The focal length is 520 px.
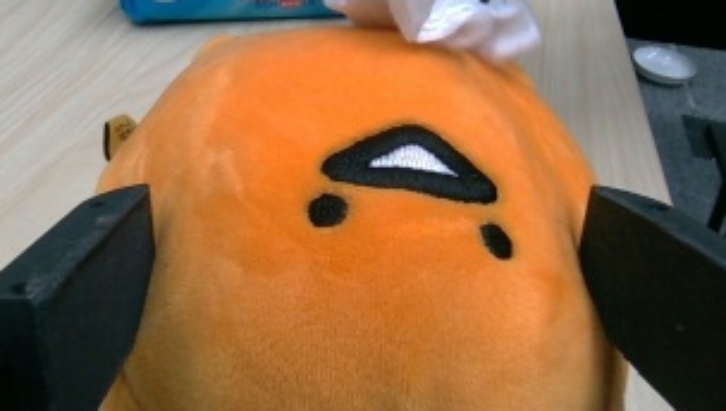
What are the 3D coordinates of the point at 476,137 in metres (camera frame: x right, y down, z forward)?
(0.020, -0.012, 0.094)

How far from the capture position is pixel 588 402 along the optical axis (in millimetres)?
80

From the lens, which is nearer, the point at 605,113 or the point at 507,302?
the point at 507,302

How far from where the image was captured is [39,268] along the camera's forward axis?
60mm

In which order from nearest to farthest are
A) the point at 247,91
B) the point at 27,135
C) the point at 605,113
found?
the point at 247,91, the point at 27,135, the point at 605,113

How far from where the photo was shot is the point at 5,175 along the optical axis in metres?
0.207

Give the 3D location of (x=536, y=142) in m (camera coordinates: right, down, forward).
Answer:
(0.034, -0.013, 0.106)

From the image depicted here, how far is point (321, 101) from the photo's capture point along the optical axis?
96mm

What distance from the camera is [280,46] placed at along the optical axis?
0.107 m

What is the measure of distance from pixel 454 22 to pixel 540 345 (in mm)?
74

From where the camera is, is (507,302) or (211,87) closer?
(507,302)

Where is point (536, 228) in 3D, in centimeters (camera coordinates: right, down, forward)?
(2.8, 0.4, 8.8)

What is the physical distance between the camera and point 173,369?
0.256 ft

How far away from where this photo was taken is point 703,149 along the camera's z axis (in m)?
1.304

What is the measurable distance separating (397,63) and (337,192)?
1.34 inches

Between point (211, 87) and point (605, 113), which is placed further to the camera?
point (605, 113)

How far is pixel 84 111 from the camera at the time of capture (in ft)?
0.785

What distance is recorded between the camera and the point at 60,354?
5.9 centimetres

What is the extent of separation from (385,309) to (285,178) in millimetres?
27

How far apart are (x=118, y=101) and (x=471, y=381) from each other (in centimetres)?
23.2

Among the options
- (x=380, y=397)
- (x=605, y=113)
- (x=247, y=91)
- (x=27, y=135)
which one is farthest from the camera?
(x=605, y=113)

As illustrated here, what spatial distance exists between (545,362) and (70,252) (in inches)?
2.61

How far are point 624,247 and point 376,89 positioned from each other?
0.162 ft
